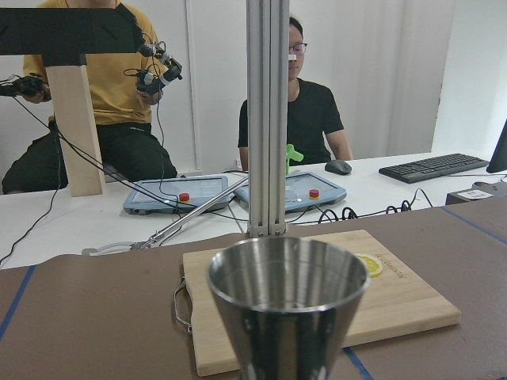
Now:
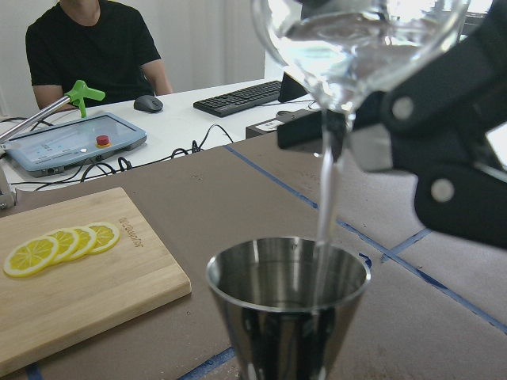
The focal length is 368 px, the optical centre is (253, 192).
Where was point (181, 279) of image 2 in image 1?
[452, 308]
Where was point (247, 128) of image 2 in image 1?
[449, 195]
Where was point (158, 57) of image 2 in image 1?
[342, 128]
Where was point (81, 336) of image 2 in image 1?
[380, 335]
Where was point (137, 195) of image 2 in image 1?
[375, 238]
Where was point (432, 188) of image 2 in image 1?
out of view
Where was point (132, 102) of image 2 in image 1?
[323, 164]
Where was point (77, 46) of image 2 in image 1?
hidden
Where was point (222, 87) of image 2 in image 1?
[401, 156]
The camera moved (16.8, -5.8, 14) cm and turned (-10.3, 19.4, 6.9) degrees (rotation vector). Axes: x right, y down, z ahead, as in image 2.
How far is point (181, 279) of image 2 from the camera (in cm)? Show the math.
Same point in image 1: (452, 308)
Lens distortion: small
Corrected for the turn = (452, 308) rotated by (10.3, -19.4, -6.9) degrees = (314, 215)
Parallax in x = 314 - 181 = 133 px
Pixels from centre = 314 - 253 = 61 px
Depth = (focal length * move right - pixels from centre * move ahead) / parallax = (368 * 16.8 - 61 * 14) / 133 = (6182.4 - 854) / 133 = 5328.4 / 133 = 40.1 cm
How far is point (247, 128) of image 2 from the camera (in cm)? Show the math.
Same point in image 1: (449, 195)
Lens distortion: small
Corrected for the turn = (449, 195) rotated by (10.3, -19.4, -6.9) degrees = (306, 117)
Parallax in x = 306 - 247 = 59 px
Pixels from centre = 306 - 253 = 53 px
Depth = (focal length * move right - pixels from centre * move ahead) / parallax = (368 * 16.8 - 53 * 14) / 59 = (6182.4 - 742) / 59 = 5440.4 / 59 = 92.2 cm
